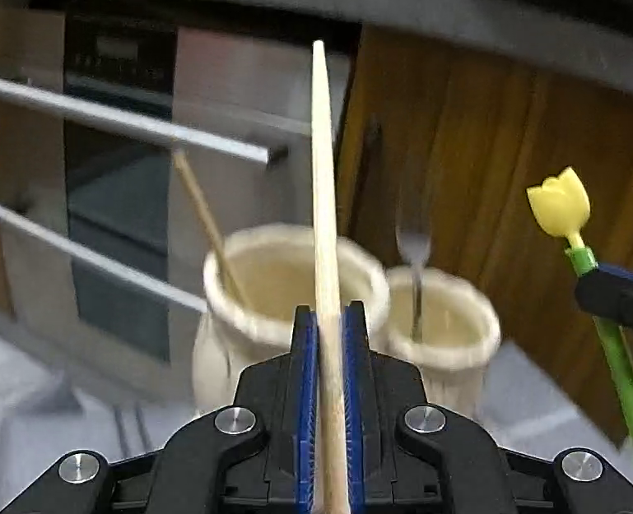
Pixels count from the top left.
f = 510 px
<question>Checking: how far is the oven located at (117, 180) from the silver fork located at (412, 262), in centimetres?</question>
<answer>Approximately 45.8 centimetres</answer>
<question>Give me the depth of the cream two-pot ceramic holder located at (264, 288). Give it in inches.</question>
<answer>Approximately 10.2 inches</answer>
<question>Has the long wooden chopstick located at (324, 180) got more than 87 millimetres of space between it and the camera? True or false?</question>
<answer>True</answer>
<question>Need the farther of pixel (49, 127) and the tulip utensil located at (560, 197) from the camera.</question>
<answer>Pixel (49, 127)</answer>
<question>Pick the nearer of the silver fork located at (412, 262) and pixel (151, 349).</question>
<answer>The silver fork located at (412, 262)</answer>
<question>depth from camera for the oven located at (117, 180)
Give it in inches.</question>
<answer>Approximately 24.4 inches</answer>
